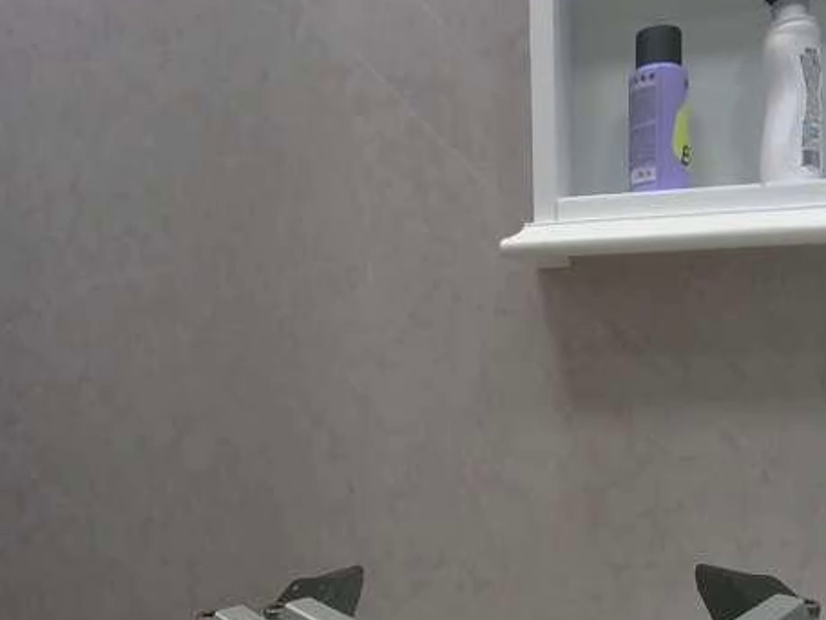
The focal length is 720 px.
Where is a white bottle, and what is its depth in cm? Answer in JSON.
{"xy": [790, 144], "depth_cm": 43.5}
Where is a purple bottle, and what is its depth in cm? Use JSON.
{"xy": [658, 142], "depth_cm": 45.2}
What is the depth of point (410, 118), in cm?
56.3
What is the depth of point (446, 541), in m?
0.650
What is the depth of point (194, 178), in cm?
60.7
